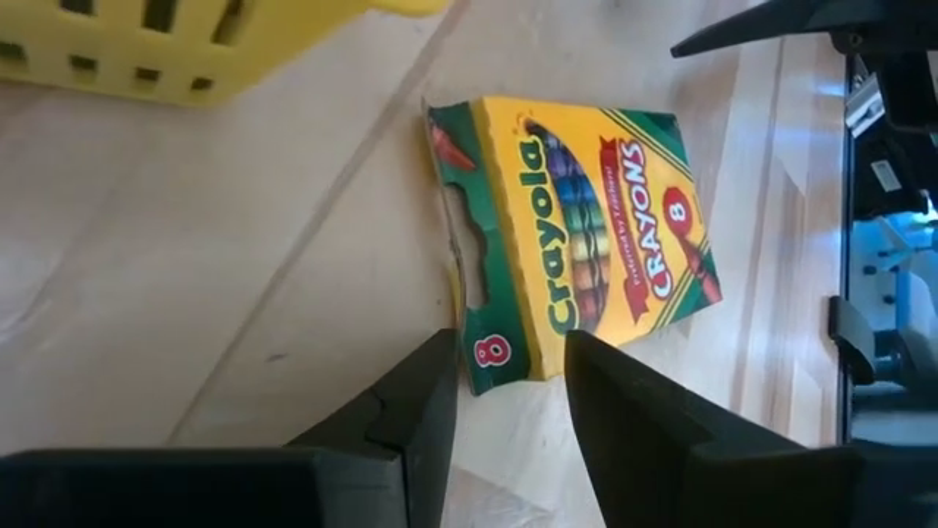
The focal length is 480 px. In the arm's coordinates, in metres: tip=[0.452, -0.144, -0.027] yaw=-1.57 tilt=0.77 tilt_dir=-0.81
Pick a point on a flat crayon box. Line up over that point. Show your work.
Flat crayon box: pixel (579, 228)
Where the gripper would land: (515, 351)
Gap right in the image: about 0.019 m
Gap up in the image: about 0.031 m
Image right, in the arm's axes = (cos(yaw), sin(yaw)) = (cos(-1.57), sin(-1.57)) = (0.001, -1.000)
Image up, in the arm's axes = (-sin(yaw), cos(yaw)) = (1.000, 0.001)
Move = gap right * image right + gap up * image up = 0.019 * (0.001, -1.000) + 0.031 * (1.000, 0.001) = (0.031, -0.019) m
Target = tip + move = (0.452, -0.144) + (0.031, -0.019) = (0.483, -0.163) m
Length of the move = sqrt(0.031^2 + (-0.019)^2) = 0.036 m
Lined up before moving (within 0.02 m)? 0.036 >= 0.02, so no
